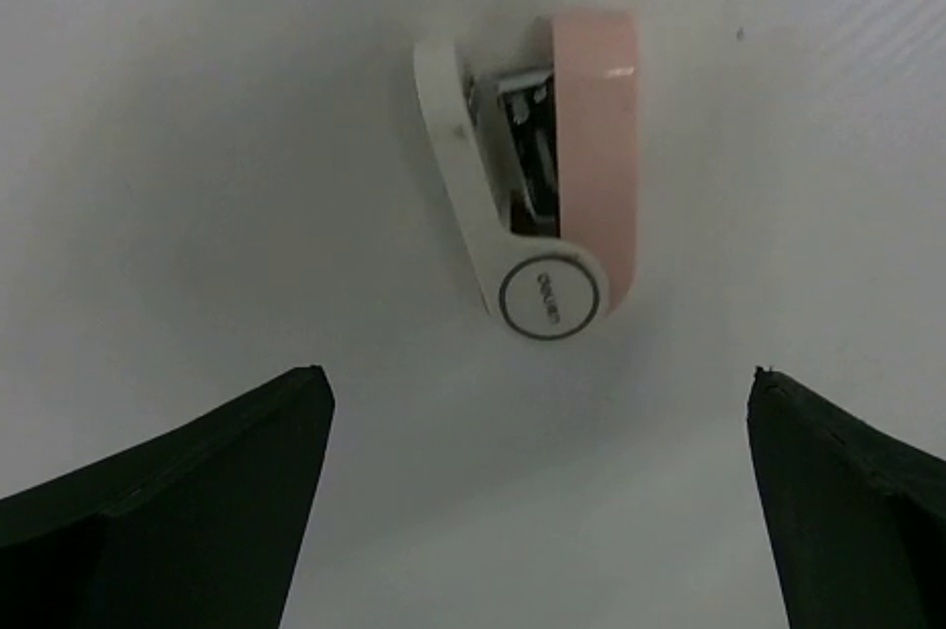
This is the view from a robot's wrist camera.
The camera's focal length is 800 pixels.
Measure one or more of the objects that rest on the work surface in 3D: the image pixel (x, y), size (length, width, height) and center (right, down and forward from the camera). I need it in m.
pink and white stapler: [538, 165], [0.062, 0.040, 0.025], [0.016, -0.029, 0.164] m

